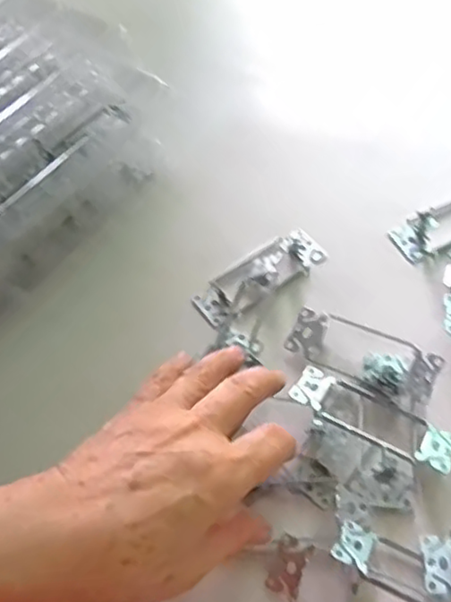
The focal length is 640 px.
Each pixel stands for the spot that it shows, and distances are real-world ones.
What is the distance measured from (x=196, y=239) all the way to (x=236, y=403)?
0.996 ft

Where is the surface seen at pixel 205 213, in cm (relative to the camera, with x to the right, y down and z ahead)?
(-1.8, -8.2, 60.3)

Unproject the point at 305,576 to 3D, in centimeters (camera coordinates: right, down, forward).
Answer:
(4.7, 16.0, 37.0)

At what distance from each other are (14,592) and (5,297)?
0.923 ft

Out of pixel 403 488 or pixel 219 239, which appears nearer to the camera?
pixel 403 488

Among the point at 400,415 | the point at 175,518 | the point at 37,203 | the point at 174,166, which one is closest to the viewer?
the point at 175,518

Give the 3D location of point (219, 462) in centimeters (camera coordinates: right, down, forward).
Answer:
(-0.2, 7.5, 29.7)

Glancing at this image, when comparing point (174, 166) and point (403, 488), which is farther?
point (174, 166)

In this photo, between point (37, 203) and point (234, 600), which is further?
point (37, 203)

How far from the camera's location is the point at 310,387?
413 millimetres

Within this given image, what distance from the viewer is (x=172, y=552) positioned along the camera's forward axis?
281 mm

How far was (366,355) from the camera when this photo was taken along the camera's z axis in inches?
17.56

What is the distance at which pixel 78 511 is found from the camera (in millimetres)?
272

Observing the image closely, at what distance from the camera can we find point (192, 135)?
58.1 centimetres

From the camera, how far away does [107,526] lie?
270 millimetres

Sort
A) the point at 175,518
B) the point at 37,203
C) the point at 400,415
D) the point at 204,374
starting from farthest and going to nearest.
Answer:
the point at 37,203, the point at 400,415, the point at 204,374, the point at 175,518

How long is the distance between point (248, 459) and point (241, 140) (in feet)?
1.198

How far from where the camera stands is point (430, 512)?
0.380 metres

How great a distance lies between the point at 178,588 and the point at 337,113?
1.524 feet

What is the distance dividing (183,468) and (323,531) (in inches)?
5.32

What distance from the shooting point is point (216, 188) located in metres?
0.596

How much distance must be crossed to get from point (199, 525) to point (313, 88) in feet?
1.539

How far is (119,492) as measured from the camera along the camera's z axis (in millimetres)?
282
